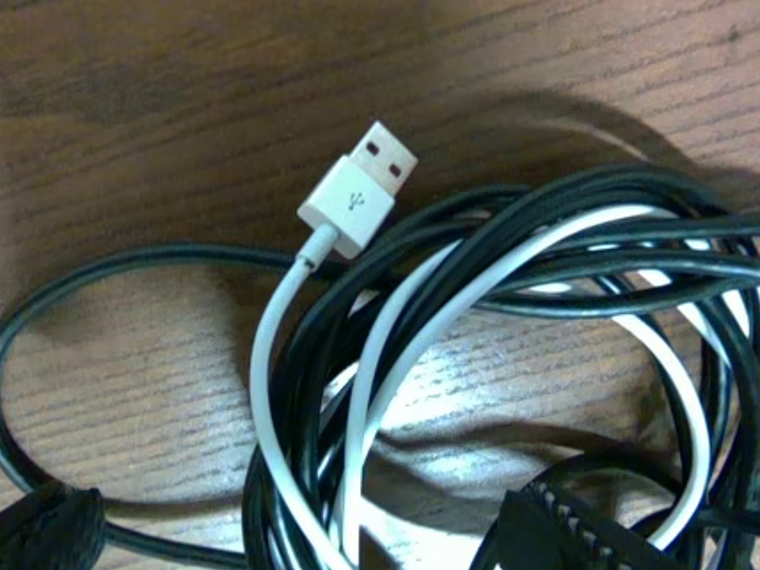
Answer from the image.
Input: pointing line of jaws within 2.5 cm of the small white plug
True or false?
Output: False
